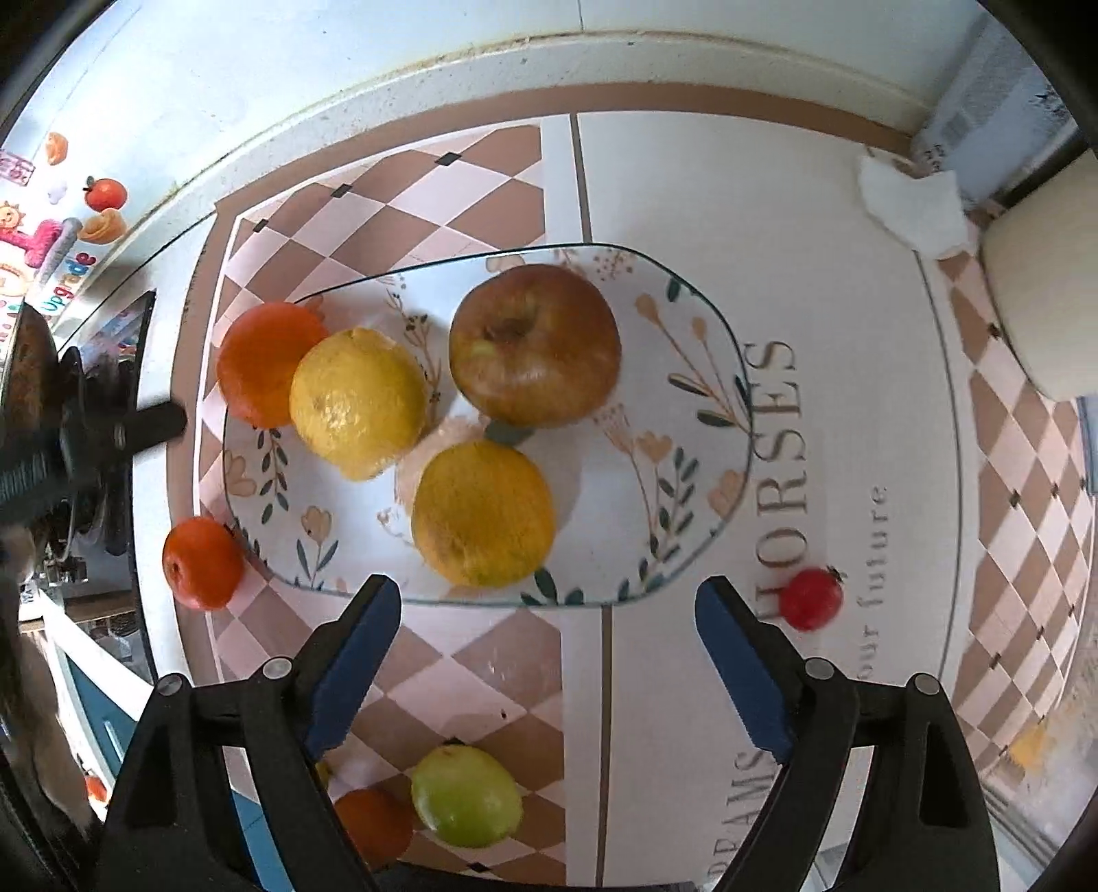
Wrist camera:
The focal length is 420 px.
Question: The green fruit — depth?
A. 22 cm B. 15 cm C. 32 cm
Answer: B

Question: Is the breadth of the brown apple smaller than 4.5 cm?
A. Yes B. No
Answer: B

Question: Give me the depth of the lemon at [356, 392].
A. 8 cm B. 27 cm C. 15 cm
Answer: C

